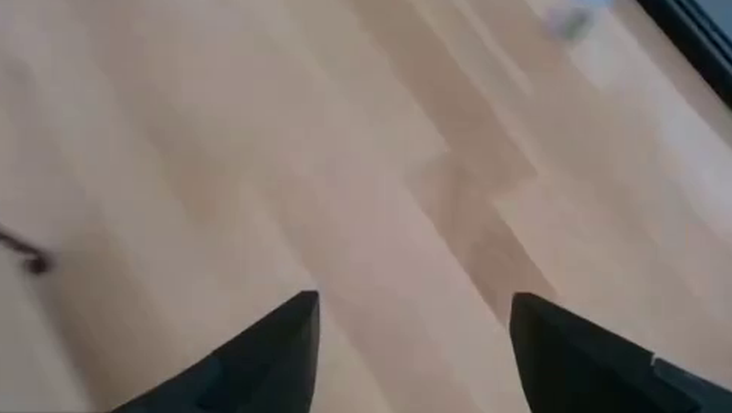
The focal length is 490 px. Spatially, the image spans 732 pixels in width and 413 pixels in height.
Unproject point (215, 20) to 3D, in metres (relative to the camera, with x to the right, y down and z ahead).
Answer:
(-0.116, -0.142, 0.381)

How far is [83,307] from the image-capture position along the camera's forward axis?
299 mm

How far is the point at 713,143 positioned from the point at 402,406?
0.336m

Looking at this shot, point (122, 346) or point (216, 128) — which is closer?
point (122, 346)

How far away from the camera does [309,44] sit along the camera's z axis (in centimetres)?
38.5

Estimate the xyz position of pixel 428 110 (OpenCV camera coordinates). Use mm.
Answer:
(48, -73, 379)

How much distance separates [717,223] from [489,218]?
189 millimetres

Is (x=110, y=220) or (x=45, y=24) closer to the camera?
(x=110, y=220)

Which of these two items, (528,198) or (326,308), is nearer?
(326,308)

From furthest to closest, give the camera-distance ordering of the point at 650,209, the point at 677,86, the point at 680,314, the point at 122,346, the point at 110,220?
the point at 677,86 → the point at 650,209 → the point at 680,314 → the point at 110,220 → the point at 122,346

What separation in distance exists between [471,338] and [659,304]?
0.481 feet

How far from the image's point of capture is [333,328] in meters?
0.314

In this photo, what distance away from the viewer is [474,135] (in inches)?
14.82

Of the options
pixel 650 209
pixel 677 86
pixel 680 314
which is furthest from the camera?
pixel 677 86

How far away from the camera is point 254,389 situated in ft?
0.208

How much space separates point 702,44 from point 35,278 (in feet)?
1.778

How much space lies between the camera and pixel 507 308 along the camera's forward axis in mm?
334

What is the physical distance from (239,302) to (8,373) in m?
0.124

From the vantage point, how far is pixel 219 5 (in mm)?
387

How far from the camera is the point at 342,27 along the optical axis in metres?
0.394

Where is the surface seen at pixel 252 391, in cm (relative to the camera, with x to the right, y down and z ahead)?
(-1.5, 2.4, 6.3)

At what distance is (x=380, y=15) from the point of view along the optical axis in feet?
1.323

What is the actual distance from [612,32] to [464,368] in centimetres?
32.1
